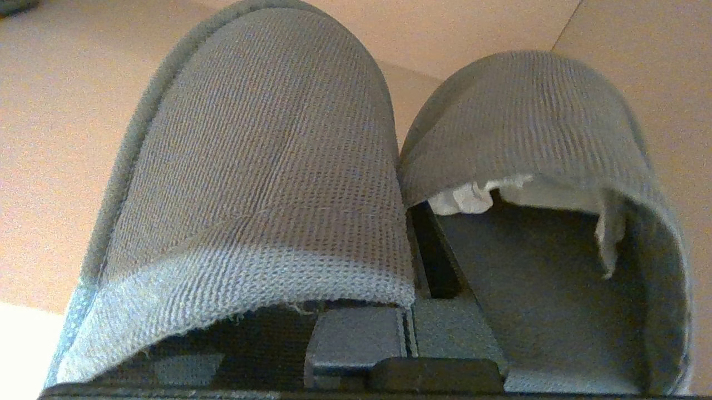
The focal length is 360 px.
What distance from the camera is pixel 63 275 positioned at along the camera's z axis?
169mm
